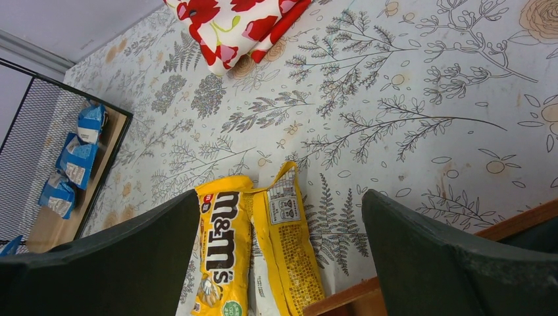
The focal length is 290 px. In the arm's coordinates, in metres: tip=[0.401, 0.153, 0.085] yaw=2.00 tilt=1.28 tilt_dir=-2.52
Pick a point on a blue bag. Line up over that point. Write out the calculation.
Blue bag: pixel (56, 197)
Going straight down, the gripper lands at: (341, 215)
Offset right in the picture ≈ -0.424 m
Offset up in the picture ≈ 0.060 m
Picture right, in the arm's axes = (cos(yaw), sin(yaw)) = (cos(2.00), sin(2.00)) = (-0.416, 0.909)
Picture up, in the arm's axes = (-sin(yaw), cos(yaw)) = (-0.909, -0.416)
Move = offset right · picture right + offset up · picture up = -0.424 · (-0.416, 0.909) + 0.060 · (-0.909, -0.416) = (0.122, -0.410) m
Target = tip + move = (0.401, 0.153) + (0.122, -0.410) = (0.523, -0.257) m
Distance to move = √(0.122² + (-0.410)²) = 0.428 m
Lined up to begin with (within 0.02 m)? 0.428 ≥ 0.02, so no
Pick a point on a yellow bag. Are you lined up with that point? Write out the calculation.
Yellow bag: pixel (226, 239)
Going straight down, the gripper lands at: (341, 215)
Offset right in the picture ≈ -0.094 m
Offset up in the picture ≈ -0.014 m
Picture right, in the arm's axes = (cos(yaw), sin(yaw)) = (cos(2.00), sin(2.00)) = (-0.416, 0.909)
Picture up, in the arm's axes = (-sin(yaw), cos(yaw)) = (-0.909, -0.416)
Move = offset right · picture right + offset up · picture up = -0.094 · (-0.416, 0.909) + (-0.014) · (-0.909, -0.416) = (0.052, -0.080) m
Target = tip + move = (0.401, 0.153) + (0.052, -0.080) = (0.453, 0.073) m
Distance to move = √(0.052² + (-0.080)²) = 0.095 m
Lined up (within 0.02 m)? 0.095 ≥ 0.02, so no
